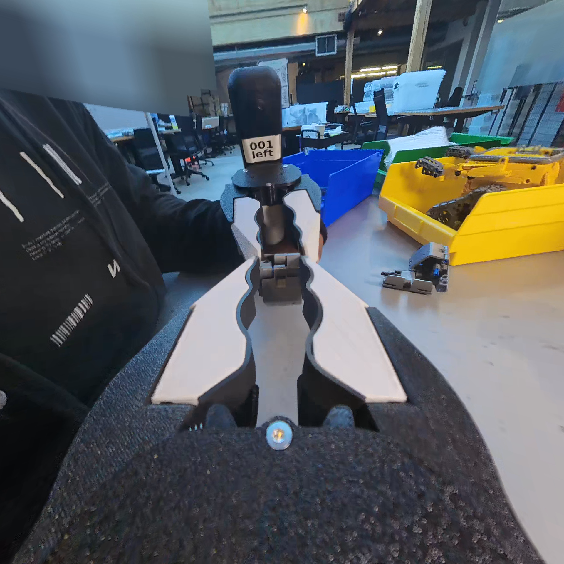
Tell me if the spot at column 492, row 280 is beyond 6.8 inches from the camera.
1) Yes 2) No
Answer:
1
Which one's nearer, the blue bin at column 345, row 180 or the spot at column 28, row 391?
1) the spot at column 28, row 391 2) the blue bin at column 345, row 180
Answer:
1
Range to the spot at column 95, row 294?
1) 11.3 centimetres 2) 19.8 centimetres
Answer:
2
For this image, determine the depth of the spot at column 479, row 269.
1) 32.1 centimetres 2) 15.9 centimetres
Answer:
1
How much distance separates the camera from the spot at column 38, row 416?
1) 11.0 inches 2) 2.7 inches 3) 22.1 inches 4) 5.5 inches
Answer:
4
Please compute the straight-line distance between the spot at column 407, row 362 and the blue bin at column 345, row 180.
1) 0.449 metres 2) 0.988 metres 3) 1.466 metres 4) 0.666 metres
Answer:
1
